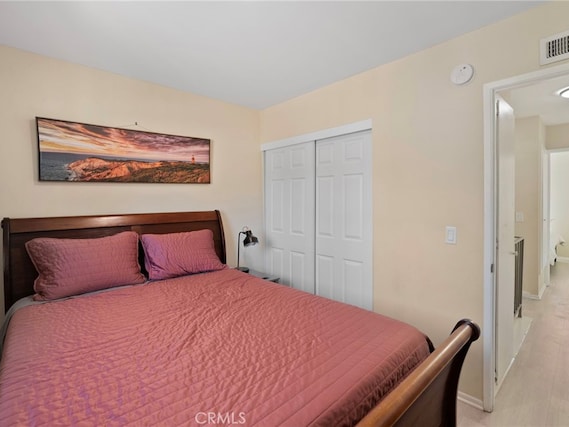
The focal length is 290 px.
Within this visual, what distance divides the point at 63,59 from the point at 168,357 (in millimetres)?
2341

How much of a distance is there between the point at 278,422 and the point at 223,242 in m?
2.29

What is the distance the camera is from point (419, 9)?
64.2 inches

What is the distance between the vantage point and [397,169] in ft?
7.33

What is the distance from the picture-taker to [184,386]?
1.01 meters

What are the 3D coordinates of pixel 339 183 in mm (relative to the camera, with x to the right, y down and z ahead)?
(522, -284, 2702)

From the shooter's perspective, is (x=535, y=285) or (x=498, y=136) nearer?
(x=498, y=136)

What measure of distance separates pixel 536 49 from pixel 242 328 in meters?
2.23

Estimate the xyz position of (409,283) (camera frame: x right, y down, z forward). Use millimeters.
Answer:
(959, 536, 2185)

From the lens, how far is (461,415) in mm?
1815

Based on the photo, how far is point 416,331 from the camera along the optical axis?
4.69 ft

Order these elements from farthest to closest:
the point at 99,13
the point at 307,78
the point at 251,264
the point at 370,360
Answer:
1. the point at 251,264
2. the point at 307,78
3. the point at 99,13
4. the point at 370,360

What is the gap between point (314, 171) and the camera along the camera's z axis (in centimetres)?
292

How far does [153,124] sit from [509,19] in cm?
274

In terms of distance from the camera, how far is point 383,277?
7.70ft

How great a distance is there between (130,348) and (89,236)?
1.35 meters

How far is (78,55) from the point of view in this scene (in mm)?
2133

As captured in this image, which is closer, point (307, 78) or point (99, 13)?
point (99, 13)

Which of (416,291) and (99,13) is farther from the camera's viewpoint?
(416,291)

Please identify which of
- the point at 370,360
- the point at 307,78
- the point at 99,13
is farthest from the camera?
the point at 307,78

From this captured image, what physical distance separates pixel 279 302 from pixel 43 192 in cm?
192

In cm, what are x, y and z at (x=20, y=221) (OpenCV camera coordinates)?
(-181, 5, 200)

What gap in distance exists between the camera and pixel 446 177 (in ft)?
6.48
